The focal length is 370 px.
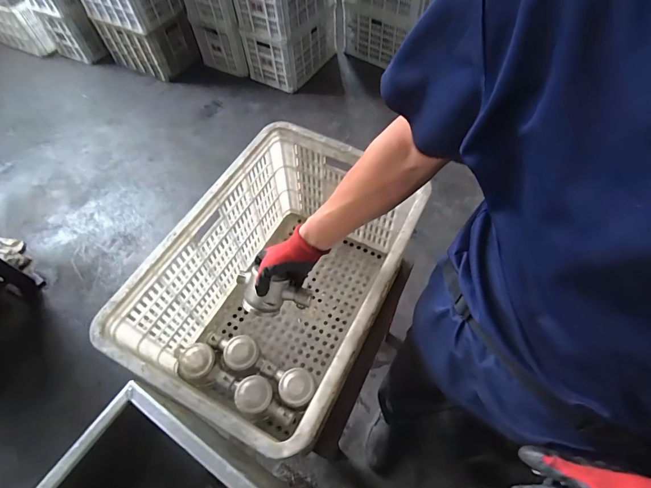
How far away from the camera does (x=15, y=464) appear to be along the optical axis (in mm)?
1327

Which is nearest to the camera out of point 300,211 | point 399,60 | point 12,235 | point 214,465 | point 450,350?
point 399,60

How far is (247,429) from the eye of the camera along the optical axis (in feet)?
1.599

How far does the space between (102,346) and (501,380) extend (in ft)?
1.804

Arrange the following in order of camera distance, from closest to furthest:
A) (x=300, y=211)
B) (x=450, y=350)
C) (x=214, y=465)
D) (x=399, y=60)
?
1. (x=399, y=60)
2. (x=214, y=465)
3. (x=450, y=350)
4. (x=300, y=211)

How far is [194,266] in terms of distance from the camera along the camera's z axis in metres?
0.740

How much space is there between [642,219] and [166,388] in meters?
0.545

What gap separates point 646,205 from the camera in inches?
7.68

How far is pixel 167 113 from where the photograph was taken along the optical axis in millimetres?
2244

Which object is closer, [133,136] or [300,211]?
[300,211]

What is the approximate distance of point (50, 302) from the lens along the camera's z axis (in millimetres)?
1675

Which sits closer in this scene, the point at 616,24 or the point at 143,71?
the point at 616,24

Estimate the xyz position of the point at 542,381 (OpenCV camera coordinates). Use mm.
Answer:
(222, 141, 376)

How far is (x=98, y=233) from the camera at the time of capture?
5.969 ft

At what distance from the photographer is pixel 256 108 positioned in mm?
2295

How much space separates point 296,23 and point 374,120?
2.484 feet

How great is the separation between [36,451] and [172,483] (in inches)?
45.48

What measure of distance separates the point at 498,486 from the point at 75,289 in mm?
1800

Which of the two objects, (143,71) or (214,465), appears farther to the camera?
(143,71)

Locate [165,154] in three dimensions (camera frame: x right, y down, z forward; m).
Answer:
(-0.902, -0.501, 2.065)

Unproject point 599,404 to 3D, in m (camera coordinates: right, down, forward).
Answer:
(0.249, 0.146, 0.334)

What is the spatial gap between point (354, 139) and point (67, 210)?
1.584m

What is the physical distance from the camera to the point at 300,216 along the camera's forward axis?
3.443 feet
